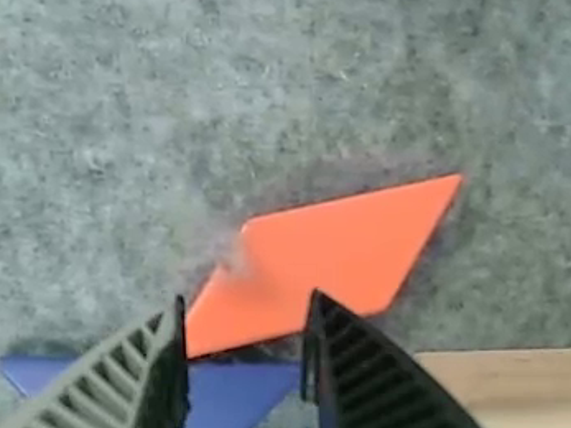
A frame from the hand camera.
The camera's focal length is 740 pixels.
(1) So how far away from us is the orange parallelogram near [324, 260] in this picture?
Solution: 15.8cm
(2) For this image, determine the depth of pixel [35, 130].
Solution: 15.8cm
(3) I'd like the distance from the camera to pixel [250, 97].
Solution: 16.6cm
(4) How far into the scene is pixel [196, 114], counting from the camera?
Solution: 16.4cm
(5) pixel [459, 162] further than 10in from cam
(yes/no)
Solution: No
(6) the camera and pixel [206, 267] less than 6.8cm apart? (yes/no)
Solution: No
